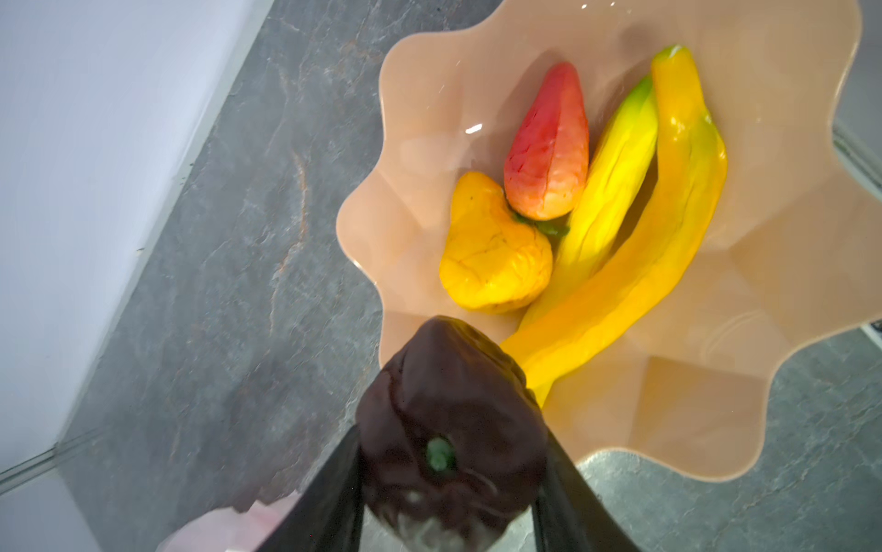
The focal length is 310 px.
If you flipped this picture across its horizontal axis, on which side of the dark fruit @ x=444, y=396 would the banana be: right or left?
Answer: Right.
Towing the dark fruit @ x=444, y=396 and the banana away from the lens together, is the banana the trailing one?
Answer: No.
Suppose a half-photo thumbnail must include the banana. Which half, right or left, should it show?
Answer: Right.
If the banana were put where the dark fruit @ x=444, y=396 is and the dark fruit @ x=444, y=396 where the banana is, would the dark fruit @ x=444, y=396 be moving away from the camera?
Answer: Yes.
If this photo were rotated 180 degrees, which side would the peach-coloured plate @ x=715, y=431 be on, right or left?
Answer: Left.
